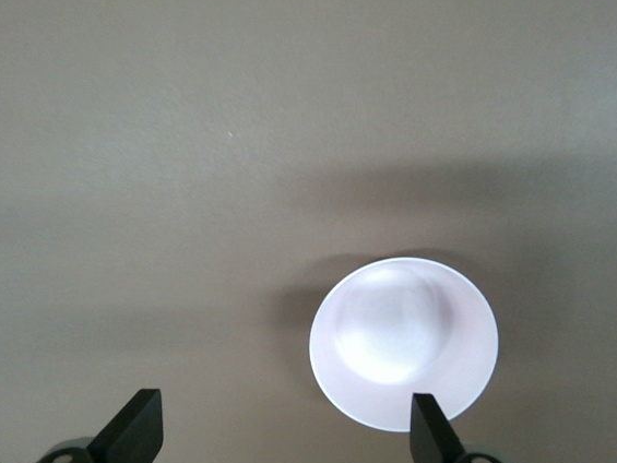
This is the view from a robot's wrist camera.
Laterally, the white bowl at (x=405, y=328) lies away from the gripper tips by 7.8cm right.
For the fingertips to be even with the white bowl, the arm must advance 14.8cm.
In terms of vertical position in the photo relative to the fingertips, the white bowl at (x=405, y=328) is further up.
